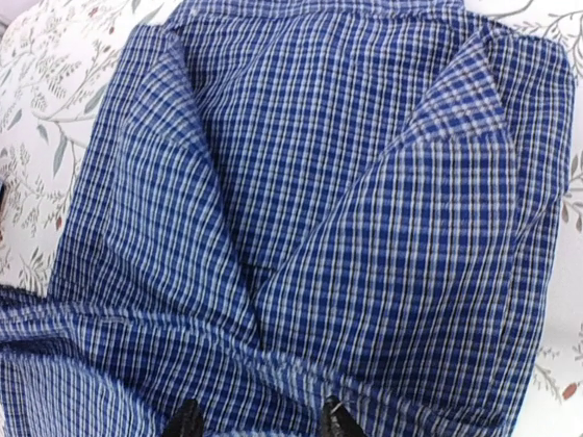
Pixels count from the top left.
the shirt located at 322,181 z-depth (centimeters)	15.7
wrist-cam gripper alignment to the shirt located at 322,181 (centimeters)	2.9 right, 4.0 up
